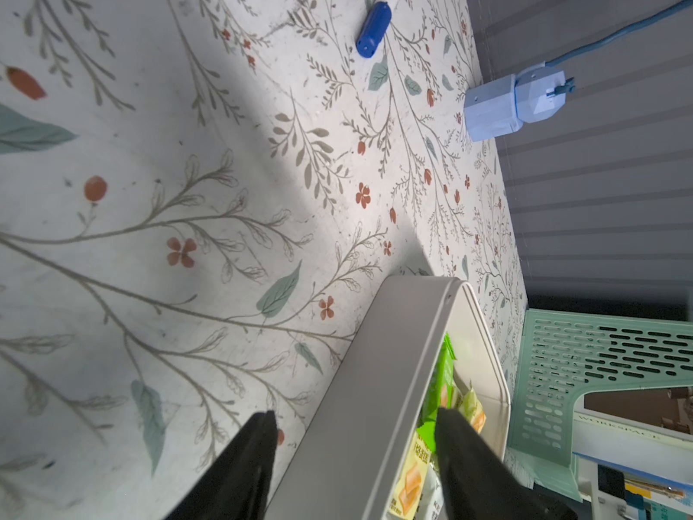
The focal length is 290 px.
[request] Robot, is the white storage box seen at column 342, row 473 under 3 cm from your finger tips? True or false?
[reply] False
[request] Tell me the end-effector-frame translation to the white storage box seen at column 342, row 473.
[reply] Left 0.5 cm, down 6.6 cm, forward 2.2 cm
